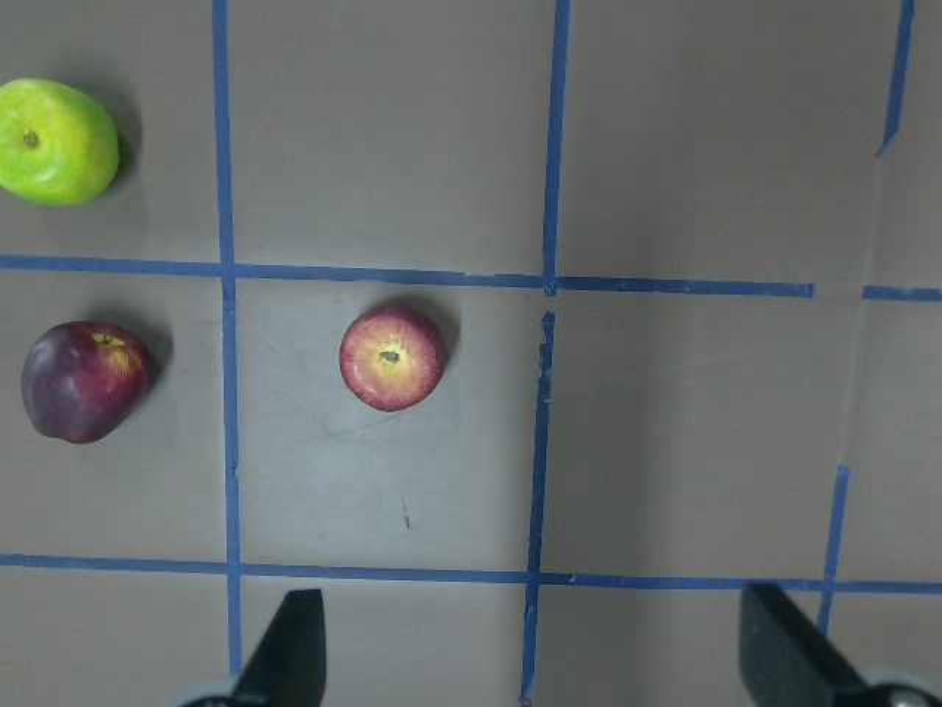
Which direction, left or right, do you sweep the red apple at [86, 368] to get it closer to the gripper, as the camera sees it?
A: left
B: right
B

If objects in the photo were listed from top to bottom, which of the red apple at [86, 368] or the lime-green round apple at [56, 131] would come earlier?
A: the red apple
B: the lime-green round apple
B

